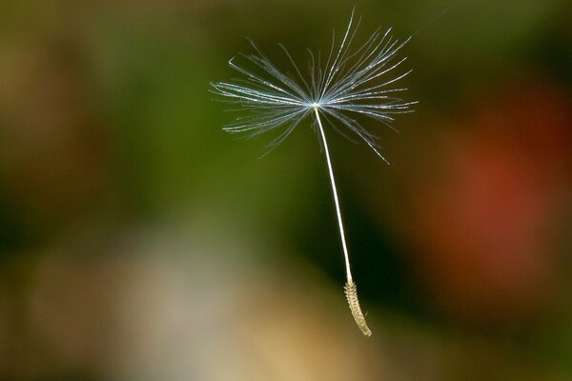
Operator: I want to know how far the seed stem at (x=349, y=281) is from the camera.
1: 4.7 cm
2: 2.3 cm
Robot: 1: 4.7 cm
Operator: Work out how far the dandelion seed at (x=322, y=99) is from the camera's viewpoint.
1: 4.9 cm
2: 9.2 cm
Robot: 1: 4.9 cm
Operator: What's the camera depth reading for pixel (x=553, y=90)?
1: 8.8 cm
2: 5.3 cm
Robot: 2: 5.3 cm
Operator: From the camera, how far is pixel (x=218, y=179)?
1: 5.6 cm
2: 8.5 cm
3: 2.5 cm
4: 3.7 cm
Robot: 1: 5.6 cm
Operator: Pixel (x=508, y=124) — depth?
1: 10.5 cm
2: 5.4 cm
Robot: 2: 5.4 cm
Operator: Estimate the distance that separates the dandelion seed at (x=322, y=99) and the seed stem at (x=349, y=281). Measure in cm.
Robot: 1.0 cm
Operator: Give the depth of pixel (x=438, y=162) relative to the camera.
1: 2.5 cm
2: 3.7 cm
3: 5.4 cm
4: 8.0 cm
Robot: 3: 5.4 cm
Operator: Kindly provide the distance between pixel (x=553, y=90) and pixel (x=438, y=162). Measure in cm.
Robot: 0.8 cm
